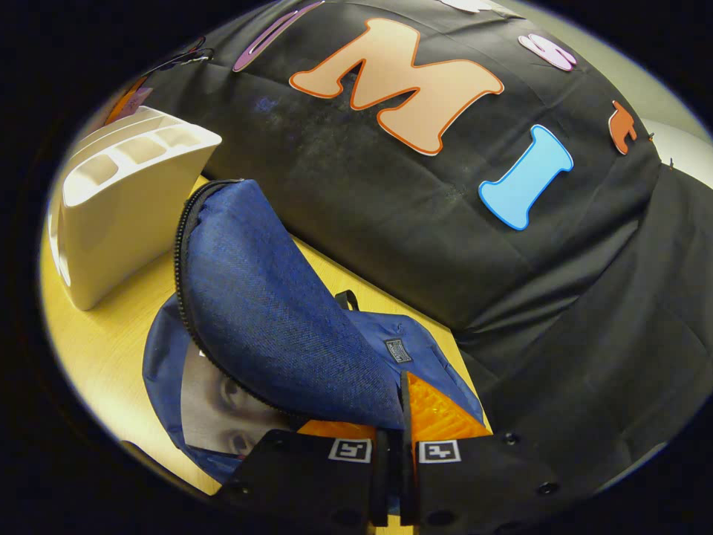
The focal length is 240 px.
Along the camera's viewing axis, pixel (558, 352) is 57.3cm out.
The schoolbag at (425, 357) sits 29.4cm from the camera.
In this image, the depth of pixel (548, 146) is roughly 37.9cm.
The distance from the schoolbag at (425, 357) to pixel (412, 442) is 24.6cm.
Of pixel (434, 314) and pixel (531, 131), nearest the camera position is pixel (531, 131).
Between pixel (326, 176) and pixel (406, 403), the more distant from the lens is pixel (326, 176).
